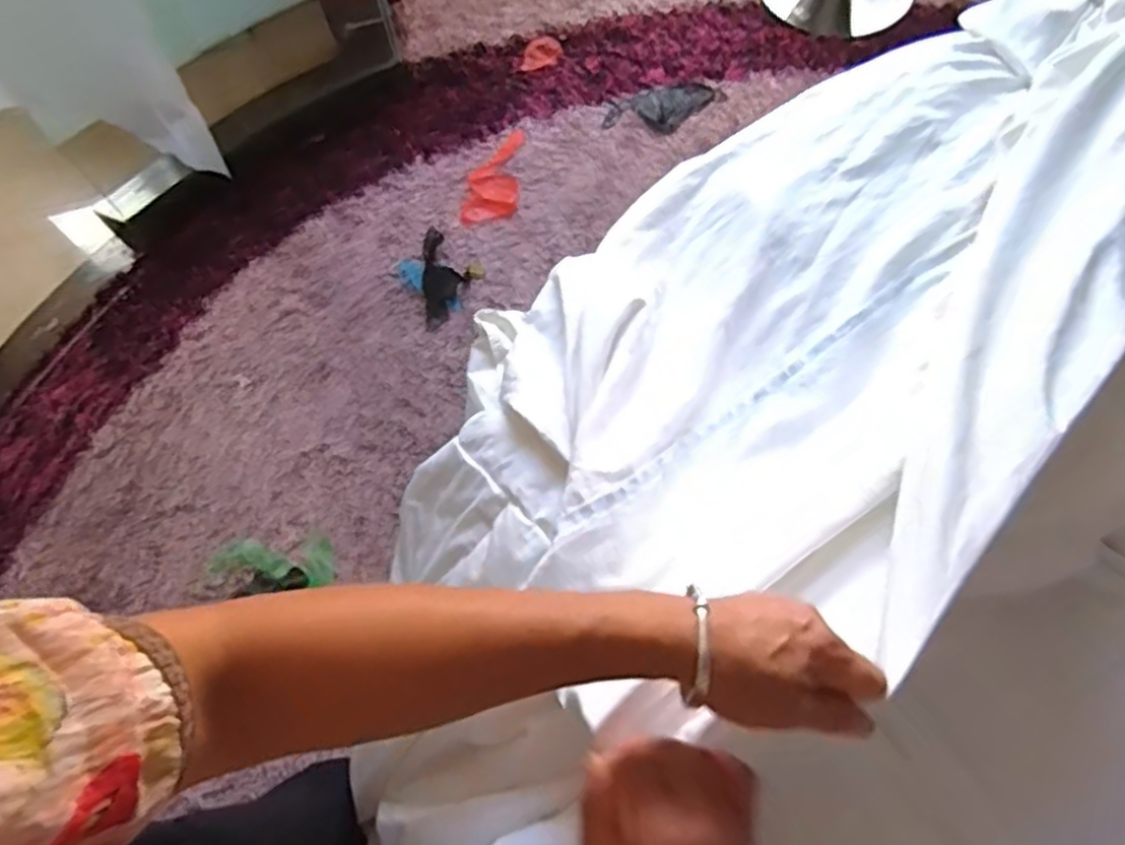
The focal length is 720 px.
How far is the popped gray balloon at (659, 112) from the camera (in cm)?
167.1
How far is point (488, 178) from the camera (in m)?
1.613
